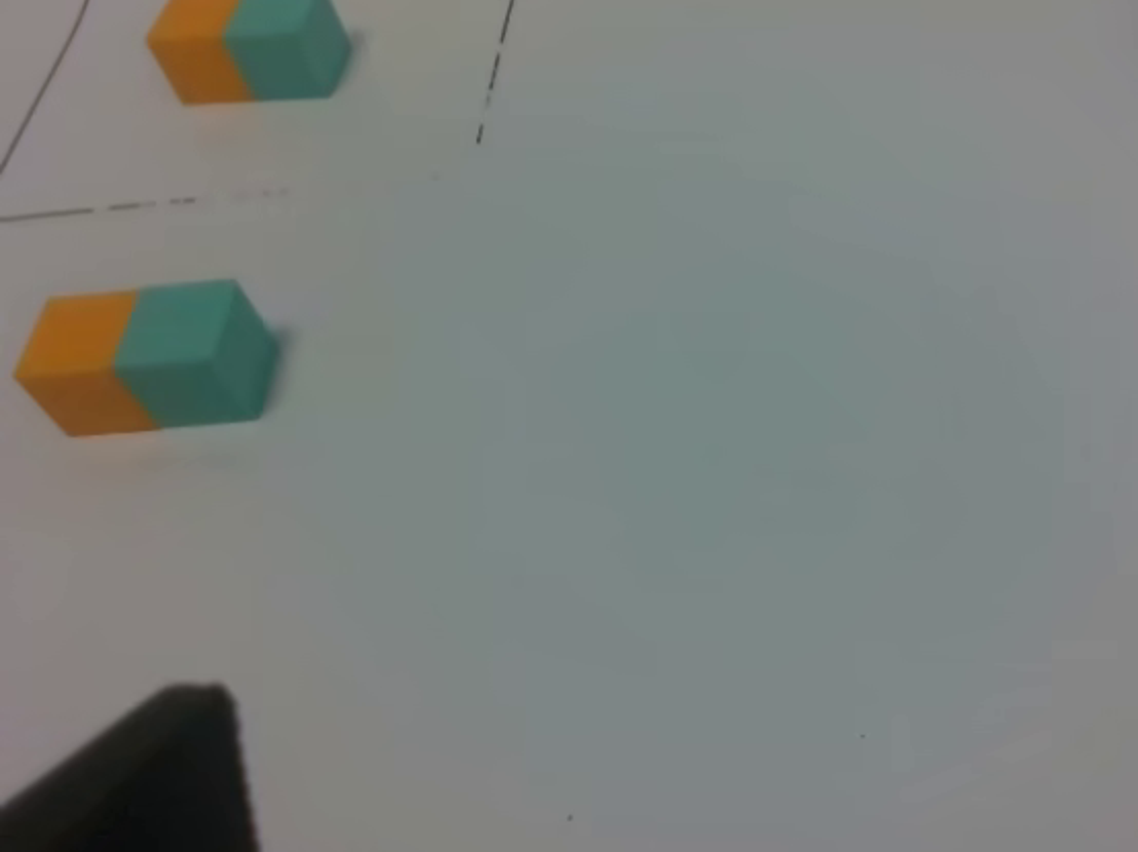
Q: To make space for a caption beside the small matte orange cube at [66, 368], away from the teal cube at [284, 35], should the image be padded on the right or left edge?
A: left
Q: If pixel rows were numbered from the bottom of the photo upward, which of the teal cube at [284, 35] or the small matte teal-green cube at [198, 354] would sit on a lower-numbered row?
A: the small matte teal-green cube
Q: From the camera's view, which side of the teal cube at [284, 35] faces away from the small matte orange cube at [66, 368], left or right, so a sideways reach there won't hit the small matte orange cube at [66, 368]?
A: right
Q: Should a planner that only sees the right half of the picture be able to grasp the small matte teal-green cube at [198, 354]?
A: no
Q: To get the small matte teal-green cube at [198, 354] more centred, should the arm rotate the camera a bit left?
A: yes
Q: If objects in the photo were listed from top to bottom, which of the teal cube at [284, 35] or the small matte orange cube at [66, 368] would come later?
A: the small matte orange cube
